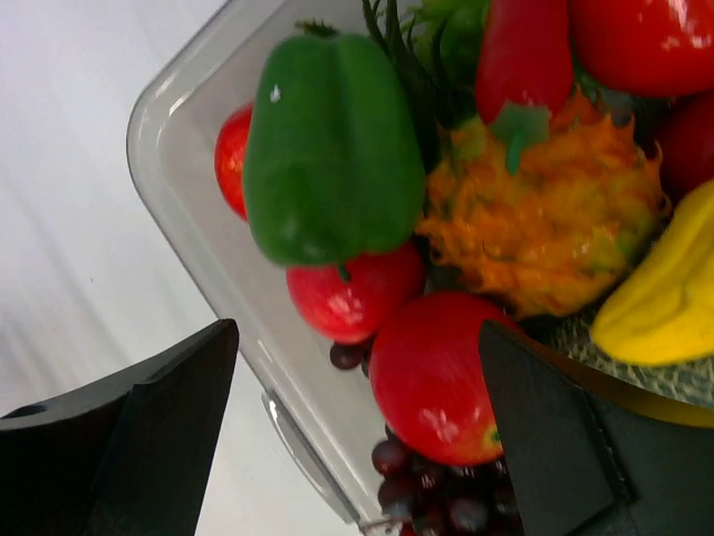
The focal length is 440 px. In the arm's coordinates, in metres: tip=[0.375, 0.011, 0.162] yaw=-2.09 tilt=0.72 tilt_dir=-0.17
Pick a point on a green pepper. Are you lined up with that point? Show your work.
Green pepper: pixel (329, 156)
Going straight down, the gripper lands at: (402, 280)
Error right in the image: about -0.014 m
Error up in the image: about 0.057 m
Image right, in the arm's axes = (cos(yaw), sin(yaw)) = (cos(-2.09), sin(-2.09)) = (-0.496, -0.868)
Image up, in the arm's axes = (-sin(yaw), cos(yaw)) = (0.868, -0.496)
Move = error right * image right + error up * image up = -0.014 * (-0.496, -0.868) + 0.057 * (0.868, -0.496) = (0.056, -0.016) m
Goal = tip + move = (0.375, 0.011) + (0.056, -0.016) = (0.431, -0.005) m
Length of the move = sqrt(0.056^2 + (-0.016)^2) = 0.058 m
Lined up (within 0.02 m)? 0.058 >= 0.02, so no
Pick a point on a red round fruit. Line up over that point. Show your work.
Red round fruit: pixel (435, 380)
Going straight down, the gripper lands at: (402, 280)
Error right in the image: about 0.023 m
Error up in the image: about -0.035 m
Image right, in the arm's axes = (cos(yaw), sin(yaw)) = (cos(-2.09), sin(-2.09)) = (-0.496, -0.868)
Image up, in the arm's axes = (-sin(yaw), cos(yaw)) = (0.868, -0.496)
Move = error right * image right + error up * image up = 0.023 * (-0.496, -0.868) + (-0.035) * (0.868, -0.496) = (-0.042, -0.003) m
Goal = tip + move = (0.375, 0.011) + (-0.042, -0.003) = (0.333, 0.008) m
Length of the move = sqrt((-0.042)^2 + (-0.003)^2) = 0.042 m
Lined up before the move (within 0.02 m)? 0.042 >= 0.02, so no
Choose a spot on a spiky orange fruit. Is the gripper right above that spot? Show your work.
Spiky orange fruit: pixel (547, 212)
Going straight down, the gripper lands at: (402, 280)
Error right in the image: about 0.063 m
Error up in the image: about 0.037 m
Image right, in the arm's axes = (cos(yaw), sin(yaw)) = (cos(-2.09), sin(-2.09)) = (-0.496, -0.868)
Image up, in the arm's axes = (-sin(yaw), cos(yaw)) = (0.868, -0.496)
Move = error right * image right + error up * image up = 0.063 * (-0.496, -0.868) + 0.037 * (0.868, -0.496) = (0.001, -0.073) m
Goal = tip + move = (0.375, 0.011) + (0.001, -0.073) = (0.376, -0.062) m
Length of the move = sqrt(0.001^2 + (-0.073)^2) = 0.073 m
Lined up (within 0.02 m)? 0.073 >= 0.02, so no
